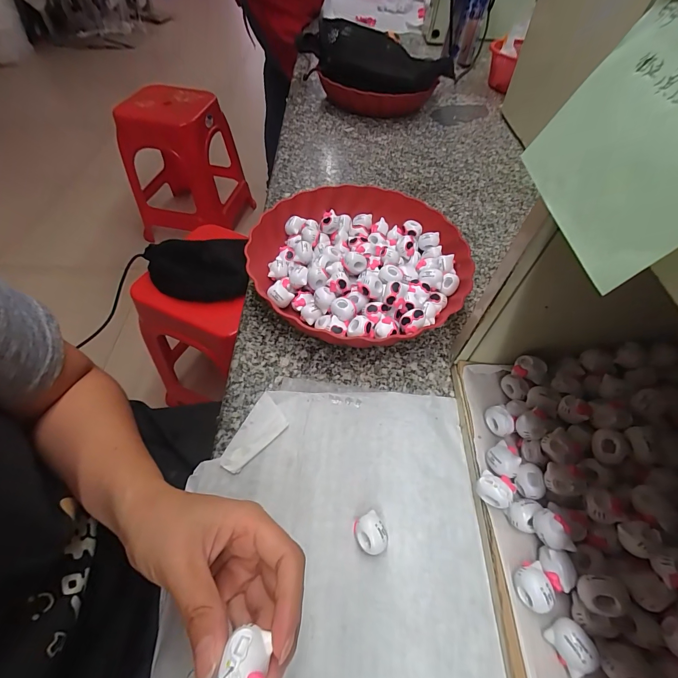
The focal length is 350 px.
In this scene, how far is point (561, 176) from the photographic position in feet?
0.506

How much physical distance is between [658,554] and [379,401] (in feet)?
0.665

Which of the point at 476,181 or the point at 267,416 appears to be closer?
the point at 267,416

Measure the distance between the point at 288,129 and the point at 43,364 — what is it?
0.600 meters

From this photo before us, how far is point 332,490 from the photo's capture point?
0.914ft

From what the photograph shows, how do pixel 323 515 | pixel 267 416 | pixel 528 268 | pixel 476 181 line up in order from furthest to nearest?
pixel 476 181 → pixel 267 416 → pixel 323 515 → pixel 528 268

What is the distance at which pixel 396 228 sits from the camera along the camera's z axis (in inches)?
17.85

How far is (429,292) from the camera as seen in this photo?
1.188 feet

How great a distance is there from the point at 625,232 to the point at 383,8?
164.0 cm

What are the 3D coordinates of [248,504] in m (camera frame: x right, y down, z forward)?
(-0.053, 0.097, 0.203)

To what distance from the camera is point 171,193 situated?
6.397ft

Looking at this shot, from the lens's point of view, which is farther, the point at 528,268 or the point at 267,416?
the point at 267,416

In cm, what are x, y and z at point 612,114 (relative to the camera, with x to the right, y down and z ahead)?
(11.0, -9.0, 13.9)

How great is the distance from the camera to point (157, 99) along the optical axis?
4.547 feet

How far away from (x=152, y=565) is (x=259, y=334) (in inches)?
9.01

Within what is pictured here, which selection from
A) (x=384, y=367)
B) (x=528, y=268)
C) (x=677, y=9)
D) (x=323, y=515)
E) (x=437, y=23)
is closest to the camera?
(x=677, y=9)

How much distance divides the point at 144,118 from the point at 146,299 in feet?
3.645

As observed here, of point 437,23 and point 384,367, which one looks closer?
point 384,367

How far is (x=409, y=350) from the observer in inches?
14.35

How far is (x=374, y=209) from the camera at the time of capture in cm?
45.7

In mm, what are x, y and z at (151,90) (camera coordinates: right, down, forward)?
(-759, -1007, 1401)

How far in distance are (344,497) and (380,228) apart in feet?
1.092

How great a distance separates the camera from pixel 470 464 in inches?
11.31
